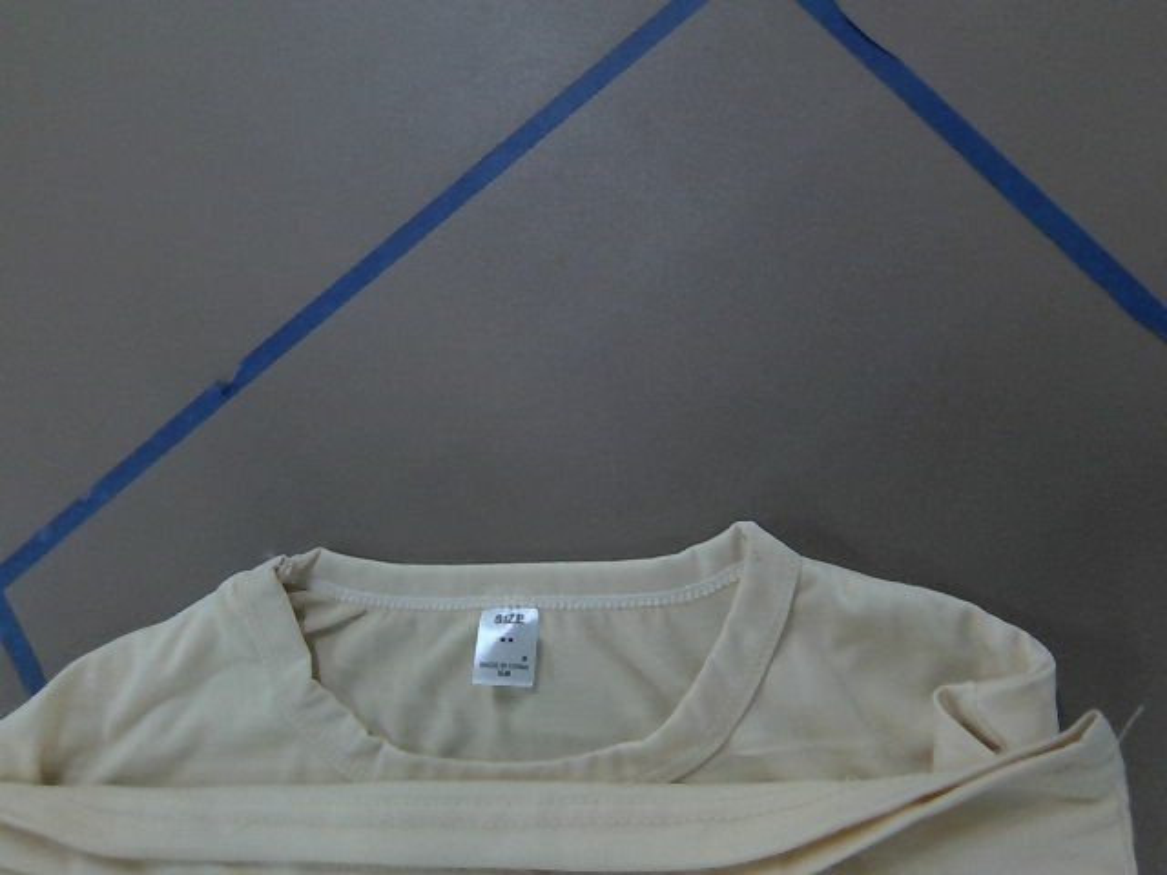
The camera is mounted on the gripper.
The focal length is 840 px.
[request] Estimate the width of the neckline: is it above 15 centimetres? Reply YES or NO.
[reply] NO
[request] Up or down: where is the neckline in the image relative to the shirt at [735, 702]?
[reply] up
